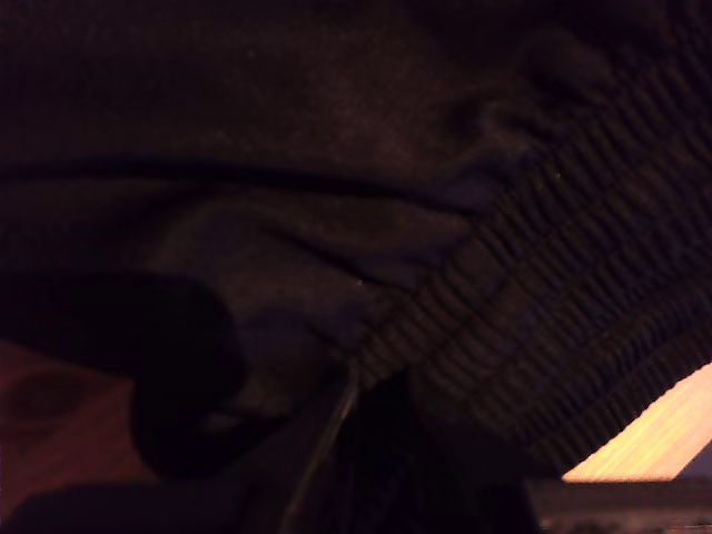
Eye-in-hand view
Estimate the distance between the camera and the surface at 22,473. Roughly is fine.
roughly 11 cm
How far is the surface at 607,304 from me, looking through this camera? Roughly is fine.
roughly 14 cm
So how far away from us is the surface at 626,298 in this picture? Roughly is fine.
roughly 14 cm
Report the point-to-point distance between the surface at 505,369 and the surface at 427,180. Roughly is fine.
roughly 5 cm
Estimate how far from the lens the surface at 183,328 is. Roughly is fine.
roughly 11 cm
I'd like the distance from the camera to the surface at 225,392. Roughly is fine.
roughly 12 cm
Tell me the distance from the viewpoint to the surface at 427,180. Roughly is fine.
roughly 12 cm
